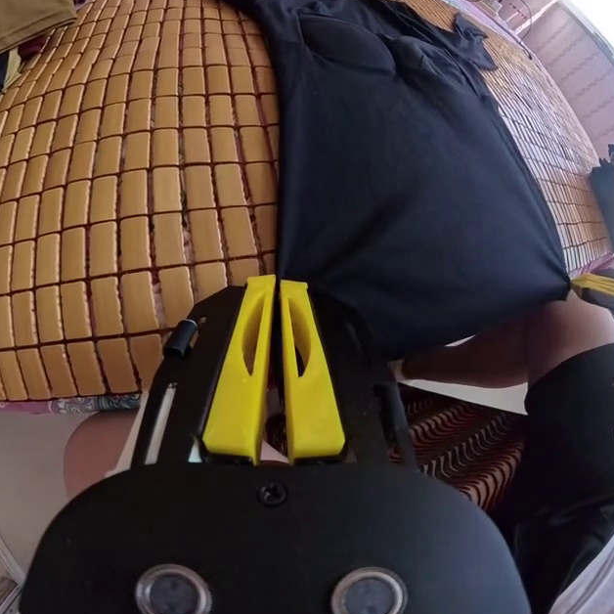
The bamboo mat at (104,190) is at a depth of 7.0 inches.
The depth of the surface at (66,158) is 6.6 inches.
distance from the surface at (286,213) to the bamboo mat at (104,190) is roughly 6.3 inches
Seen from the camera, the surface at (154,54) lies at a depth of 7.9 inches.
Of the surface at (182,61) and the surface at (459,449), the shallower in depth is the surface at (182,61).
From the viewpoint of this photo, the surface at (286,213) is 8.7 inches away.
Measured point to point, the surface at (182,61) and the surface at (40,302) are 11.4 inches apart.
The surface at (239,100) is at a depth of 8.9 inches.
